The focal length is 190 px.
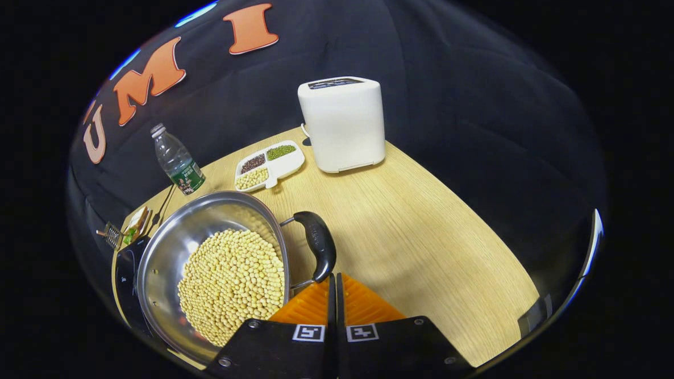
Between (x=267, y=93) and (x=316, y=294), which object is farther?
(x=267, y=93)

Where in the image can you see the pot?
[173,255]

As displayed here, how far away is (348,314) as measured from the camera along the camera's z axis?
79mm

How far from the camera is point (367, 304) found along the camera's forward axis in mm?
88

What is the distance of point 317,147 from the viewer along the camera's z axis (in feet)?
0.875

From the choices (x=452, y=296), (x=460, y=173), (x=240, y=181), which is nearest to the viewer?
(x=452, y=296)

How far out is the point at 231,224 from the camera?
0.237 metres

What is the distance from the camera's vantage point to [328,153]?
0.267 metres

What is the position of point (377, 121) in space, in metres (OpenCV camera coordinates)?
(0.058, -0.111, 0.241)

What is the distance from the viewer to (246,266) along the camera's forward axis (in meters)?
0.188

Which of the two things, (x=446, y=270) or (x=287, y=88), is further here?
(x=287, y=88)

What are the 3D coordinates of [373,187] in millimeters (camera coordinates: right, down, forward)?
(55, -3, 268)

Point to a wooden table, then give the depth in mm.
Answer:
[423, 226], 202 mm

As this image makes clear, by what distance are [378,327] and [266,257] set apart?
0.173 metres

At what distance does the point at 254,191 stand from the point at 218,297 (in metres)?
0.226

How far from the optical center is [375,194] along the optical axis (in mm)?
257

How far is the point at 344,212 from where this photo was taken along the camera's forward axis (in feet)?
0.795

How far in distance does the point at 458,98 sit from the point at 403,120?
0.928 feet

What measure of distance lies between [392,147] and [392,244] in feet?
0.755
